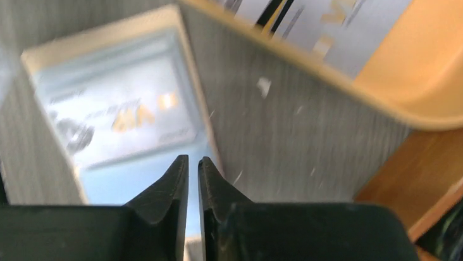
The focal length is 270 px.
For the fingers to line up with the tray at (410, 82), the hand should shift 13 centimetres right.
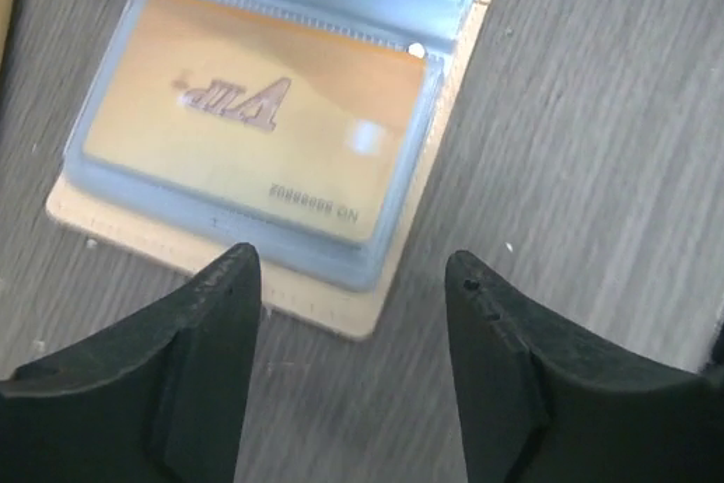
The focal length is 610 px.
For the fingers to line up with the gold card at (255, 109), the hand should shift 3 centimetres left.
